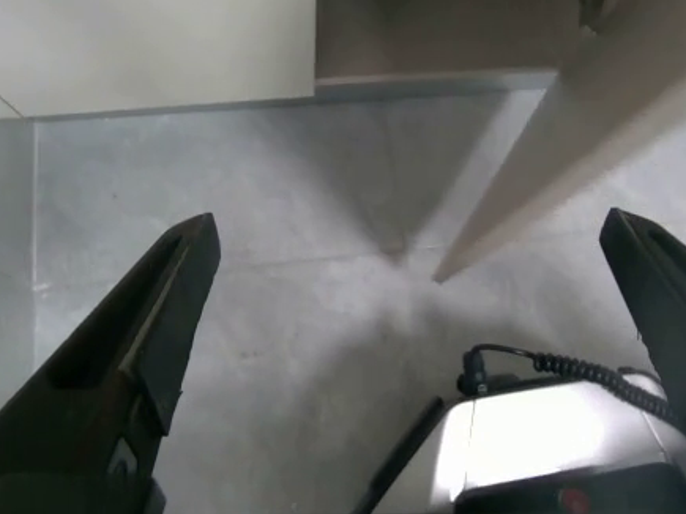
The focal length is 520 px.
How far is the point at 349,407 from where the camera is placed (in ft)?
2.447

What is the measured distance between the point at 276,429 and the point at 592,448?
414mm

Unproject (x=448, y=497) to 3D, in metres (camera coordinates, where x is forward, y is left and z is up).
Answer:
(0.506, -0.105, -0.240)

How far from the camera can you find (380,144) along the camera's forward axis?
2.685 ft

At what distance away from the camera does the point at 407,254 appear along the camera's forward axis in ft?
2.619

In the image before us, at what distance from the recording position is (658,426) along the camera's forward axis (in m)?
0.528

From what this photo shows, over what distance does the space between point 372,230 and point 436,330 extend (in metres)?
0.181

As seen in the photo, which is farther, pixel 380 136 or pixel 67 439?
pixel 380 136

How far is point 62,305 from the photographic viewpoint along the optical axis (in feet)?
2.425

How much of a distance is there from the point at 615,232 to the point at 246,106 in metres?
0.753

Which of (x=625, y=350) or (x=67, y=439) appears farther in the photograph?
(x=625, y=350)

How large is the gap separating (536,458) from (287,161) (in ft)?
1.764

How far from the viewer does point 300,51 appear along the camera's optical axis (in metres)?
0.594

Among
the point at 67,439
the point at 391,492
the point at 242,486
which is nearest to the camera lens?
the point at 67,439

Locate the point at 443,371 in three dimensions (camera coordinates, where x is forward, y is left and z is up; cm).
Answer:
(76.5, -15.2, -17.2)

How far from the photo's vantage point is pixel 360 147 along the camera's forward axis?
815 mm

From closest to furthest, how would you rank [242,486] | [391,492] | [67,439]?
[67,439]
[391,492]
[242,486]

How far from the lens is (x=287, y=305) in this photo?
767 mm

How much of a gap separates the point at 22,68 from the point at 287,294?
0.421 m

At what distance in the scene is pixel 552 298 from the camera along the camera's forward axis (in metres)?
0.804

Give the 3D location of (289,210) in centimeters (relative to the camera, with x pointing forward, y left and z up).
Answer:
(79.4, 8.2, 7.2)

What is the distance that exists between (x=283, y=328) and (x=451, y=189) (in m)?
0.344
